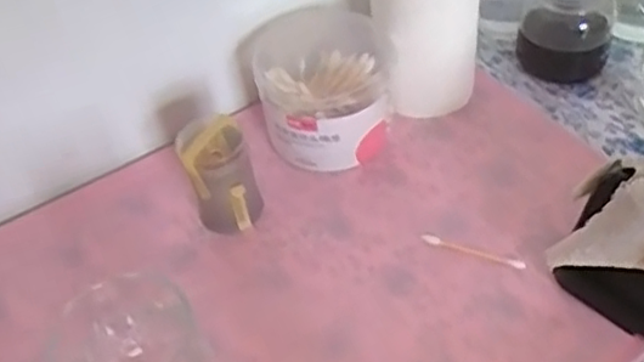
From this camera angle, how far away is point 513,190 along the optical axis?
1.762 feet

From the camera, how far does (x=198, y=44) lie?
0.516m

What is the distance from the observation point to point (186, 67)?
53.6cm

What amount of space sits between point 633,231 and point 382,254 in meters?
0.162

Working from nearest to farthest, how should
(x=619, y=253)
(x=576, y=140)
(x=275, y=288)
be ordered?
(x=619, y=253) < (x=275, y=288) < (x=576, y=140)

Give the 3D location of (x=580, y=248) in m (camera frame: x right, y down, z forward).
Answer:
(0.154, 0.040, 0.445)

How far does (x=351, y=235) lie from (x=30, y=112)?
229 mm

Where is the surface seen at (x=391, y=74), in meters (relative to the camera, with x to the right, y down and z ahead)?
(0.054, -0.081, 0.571)

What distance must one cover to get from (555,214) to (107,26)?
31.1 cm

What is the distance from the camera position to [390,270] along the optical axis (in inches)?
19.53

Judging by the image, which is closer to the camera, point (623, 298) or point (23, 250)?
point (623, 298)

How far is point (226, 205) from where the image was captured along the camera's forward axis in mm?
508

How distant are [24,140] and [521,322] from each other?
0.358 metres

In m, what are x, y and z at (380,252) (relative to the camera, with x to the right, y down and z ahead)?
(0.040, 0.048, 0.507)

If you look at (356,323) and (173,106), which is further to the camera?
(173,106)

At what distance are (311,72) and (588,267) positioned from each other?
265 mm

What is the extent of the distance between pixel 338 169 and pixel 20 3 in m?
0.259

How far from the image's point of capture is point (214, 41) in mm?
532

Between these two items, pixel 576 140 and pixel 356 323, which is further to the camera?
pixel 576 140

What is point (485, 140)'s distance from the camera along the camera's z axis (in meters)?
0.585

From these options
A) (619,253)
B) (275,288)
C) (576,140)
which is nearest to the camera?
(619,253)

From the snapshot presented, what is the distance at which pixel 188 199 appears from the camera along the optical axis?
1.781ft

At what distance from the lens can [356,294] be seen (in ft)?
1.607
